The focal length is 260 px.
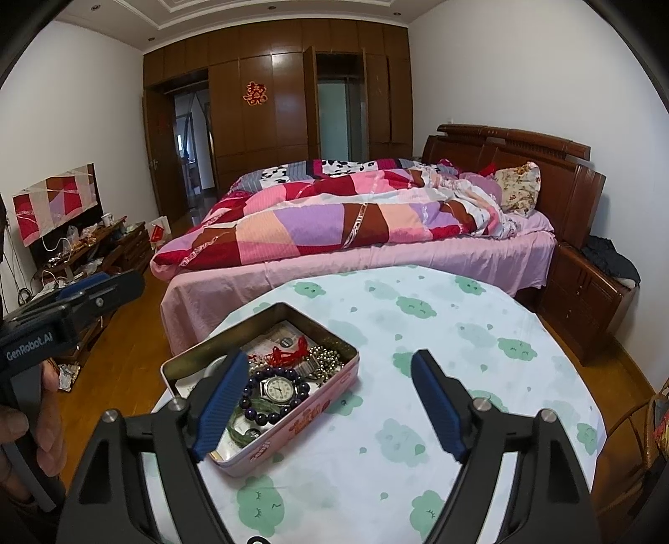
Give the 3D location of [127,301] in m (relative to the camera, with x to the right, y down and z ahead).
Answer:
(-0.120, 0.010, 0.121)

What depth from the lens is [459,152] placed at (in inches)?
73.55

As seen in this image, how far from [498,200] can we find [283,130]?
2592mm

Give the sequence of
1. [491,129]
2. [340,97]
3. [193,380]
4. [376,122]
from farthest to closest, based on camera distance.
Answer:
[340,97] > [376,122] > [491,129] > [193,380]

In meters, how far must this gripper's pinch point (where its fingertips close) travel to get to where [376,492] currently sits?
0.171

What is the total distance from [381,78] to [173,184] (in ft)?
10.705

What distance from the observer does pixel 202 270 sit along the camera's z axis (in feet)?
2.784

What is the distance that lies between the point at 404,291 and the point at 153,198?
11.335 feet

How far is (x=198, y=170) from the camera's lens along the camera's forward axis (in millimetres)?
4047

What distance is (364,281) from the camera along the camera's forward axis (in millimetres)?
473

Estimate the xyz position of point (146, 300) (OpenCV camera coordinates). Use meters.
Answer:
(-1.308, 0.108, 1.530)

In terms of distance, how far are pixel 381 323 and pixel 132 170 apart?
10.405ft

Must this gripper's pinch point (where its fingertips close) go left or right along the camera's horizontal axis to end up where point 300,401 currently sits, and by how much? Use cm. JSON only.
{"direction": "left", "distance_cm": 2.9}

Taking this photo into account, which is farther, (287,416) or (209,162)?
(209,162)

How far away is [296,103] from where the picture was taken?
8.401ft

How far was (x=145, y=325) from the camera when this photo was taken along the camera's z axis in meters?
1.301

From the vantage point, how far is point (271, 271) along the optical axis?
0.852 meters

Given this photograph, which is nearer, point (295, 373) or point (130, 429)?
point (130, 429)

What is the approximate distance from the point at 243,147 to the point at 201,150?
1.818 metres

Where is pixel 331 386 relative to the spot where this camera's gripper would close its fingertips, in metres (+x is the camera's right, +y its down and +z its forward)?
(0.004, 0.067, 0.122)

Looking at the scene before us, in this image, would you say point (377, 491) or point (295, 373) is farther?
point (295, 373)

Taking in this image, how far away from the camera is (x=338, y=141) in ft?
11.664

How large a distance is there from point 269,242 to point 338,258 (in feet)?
0.815

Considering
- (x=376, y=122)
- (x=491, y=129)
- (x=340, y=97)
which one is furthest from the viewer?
(x=340, y=97)

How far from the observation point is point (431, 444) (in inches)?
8.48

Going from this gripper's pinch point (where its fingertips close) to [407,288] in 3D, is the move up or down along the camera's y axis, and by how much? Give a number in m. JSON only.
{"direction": "up", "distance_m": 0.031}

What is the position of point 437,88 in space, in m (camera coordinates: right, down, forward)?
(1.288, -2.273, 2.097)
